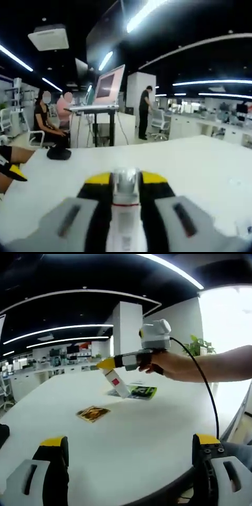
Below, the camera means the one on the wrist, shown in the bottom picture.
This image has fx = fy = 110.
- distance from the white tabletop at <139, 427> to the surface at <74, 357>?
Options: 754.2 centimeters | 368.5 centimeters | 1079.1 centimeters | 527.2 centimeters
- 527.2 centimeters
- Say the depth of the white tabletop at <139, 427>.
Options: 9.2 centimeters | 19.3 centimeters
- 19.3 centimeters
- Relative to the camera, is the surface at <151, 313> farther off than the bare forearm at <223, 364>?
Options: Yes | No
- Yes
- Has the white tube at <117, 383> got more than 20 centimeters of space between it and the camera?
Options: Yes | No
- Yes
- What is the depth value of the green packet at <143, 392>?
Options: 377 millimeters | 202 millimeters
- 377 millimeters
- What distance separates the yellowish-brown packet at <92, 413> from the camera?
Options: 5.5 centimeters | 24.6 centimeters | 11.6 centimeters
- 24.6 centimeters
